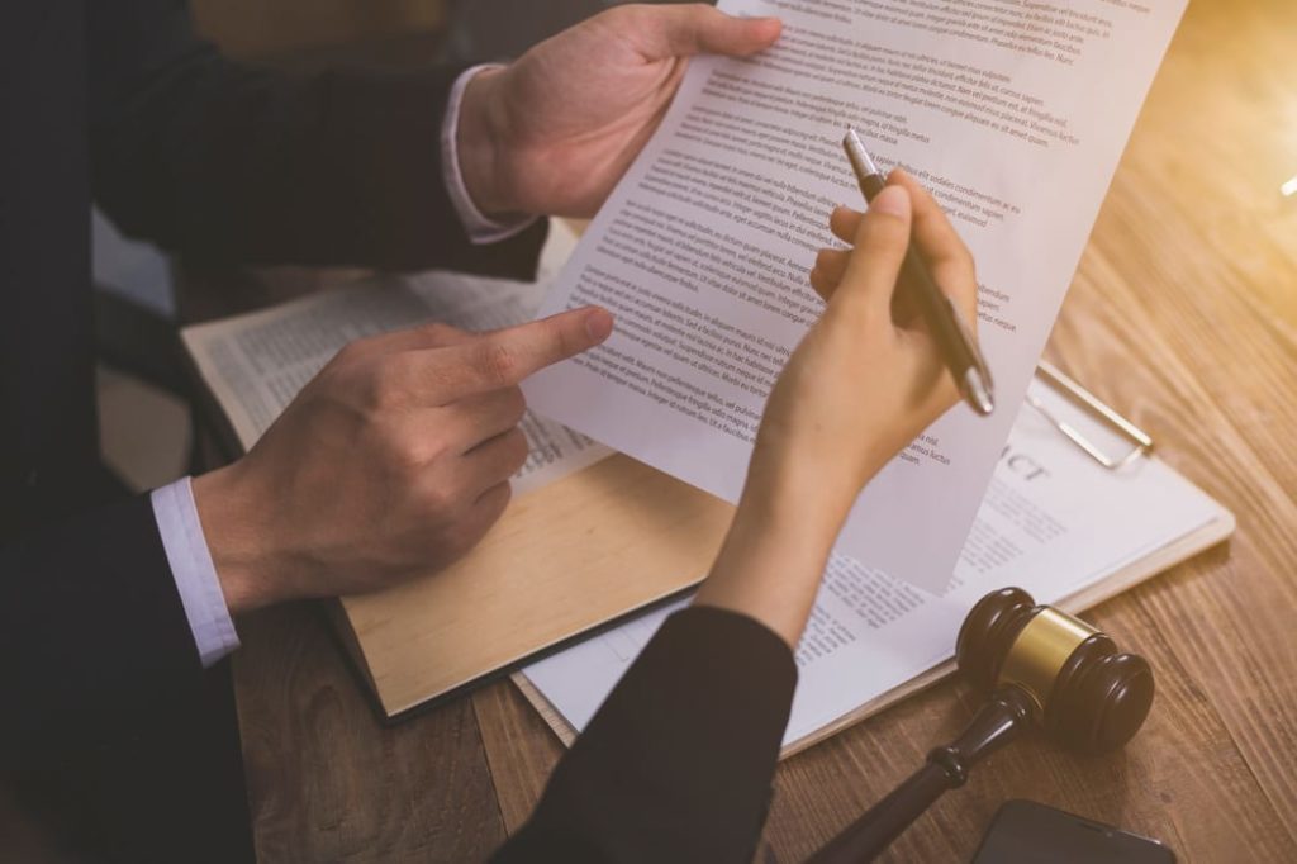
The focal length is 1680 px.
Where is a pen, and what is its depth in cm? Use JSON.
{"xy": [932, 298], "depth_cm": 63.6}
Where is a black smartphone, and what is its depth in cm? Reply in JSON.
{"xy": [1062, 840], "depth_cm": 64.8}
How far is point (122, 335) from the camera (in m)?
0.99
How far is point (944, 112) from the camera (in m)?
0.76
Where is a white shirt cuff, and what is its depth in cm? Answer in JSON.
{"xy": [194, 571], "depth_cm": 74.6}
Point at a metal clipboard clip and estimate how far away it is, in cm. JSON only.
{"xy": [1093, 413], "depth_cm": 83.5}
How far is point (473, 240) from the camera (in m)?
0.93
